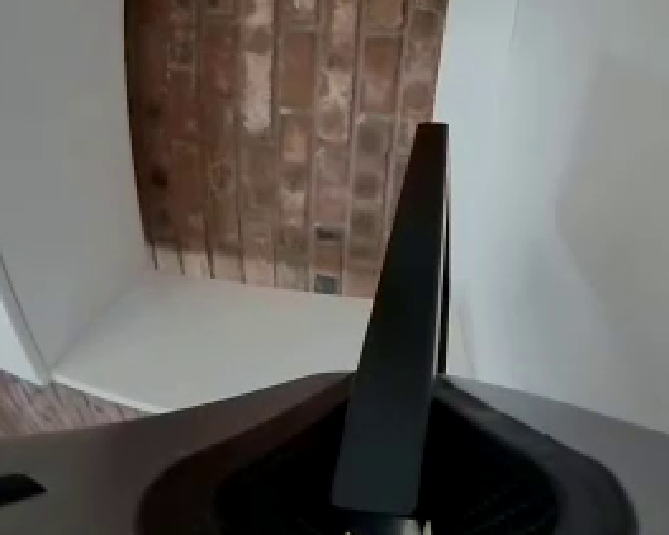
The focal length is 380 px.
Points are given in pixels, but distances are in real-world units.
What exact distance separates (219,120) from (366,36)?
0.837ft

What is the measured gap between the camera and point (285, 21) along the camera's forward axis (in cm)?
46.2

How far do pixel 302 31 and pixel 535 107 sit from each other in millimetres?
338

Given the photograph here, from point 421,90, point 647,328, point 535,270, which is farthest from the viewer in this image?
point 421,90

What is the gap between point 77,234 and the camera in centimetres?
46.1

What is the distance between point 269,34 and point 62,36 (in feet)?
0.872

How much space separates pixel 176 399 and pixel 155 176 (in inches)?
14.79

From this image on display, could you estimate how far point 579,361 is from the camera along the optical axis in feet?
0.717

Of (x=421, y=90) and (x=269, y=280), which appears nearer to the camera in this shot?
(x=421, y=90)

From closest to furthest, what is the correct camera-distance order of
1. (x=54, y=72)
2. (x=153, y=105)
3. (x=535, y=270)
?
(x=535, y=270) → (x=54, y=72) → (x=153, y=105)

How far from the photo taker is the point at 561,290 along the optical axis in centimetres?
24.7

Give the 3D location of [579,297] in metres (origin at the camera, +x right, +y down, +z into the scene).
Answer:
(0.158, 0.025, 0.222)

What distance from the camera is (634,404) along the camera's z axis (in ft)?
0.523

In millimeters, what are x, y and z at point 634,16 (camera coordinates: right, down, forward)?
(169, -138, 146)

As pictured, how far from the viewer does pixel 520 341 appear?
1.042 feet

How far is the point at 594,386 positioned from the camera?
0.198 metres

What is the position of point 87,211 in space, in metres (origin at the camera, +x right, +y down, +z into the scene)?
(-0.326, -0.062, 0.471)

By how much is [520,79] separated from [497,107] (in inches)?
2.73

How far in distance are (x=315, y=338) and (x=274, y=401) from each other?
0.436 meters

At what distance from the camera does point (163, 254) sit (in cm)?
71.0

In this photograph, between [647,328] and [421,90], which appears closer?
[647,328]

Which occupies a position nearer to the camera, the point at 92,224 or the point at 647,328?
the point at 647,328

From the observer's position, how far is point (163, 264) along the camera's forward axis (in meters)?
0.723
